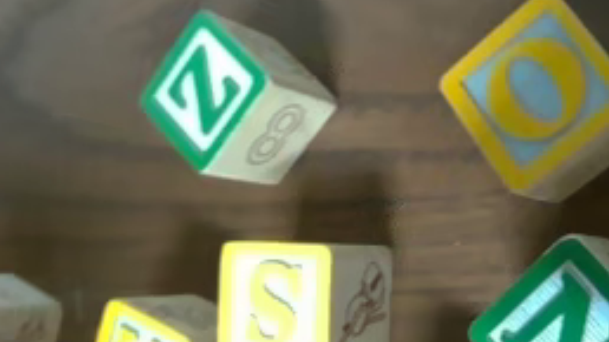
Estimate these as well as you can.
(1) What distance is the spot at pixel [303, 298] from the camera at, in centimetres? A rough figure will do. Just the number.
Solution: 17
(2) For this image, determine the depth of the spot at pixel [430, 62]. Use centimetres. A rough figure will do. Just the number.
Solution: 19
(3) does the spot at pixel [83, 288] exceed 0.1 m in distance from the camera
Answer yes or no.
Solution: Yes.
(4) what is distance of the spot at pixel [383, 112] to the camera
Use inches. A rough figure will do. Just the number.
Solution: 8
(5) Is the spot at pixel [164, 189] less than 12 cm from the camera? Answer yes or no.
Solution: No.
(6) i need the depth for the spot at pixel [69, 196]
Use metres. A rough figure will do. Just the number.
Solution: 0.26
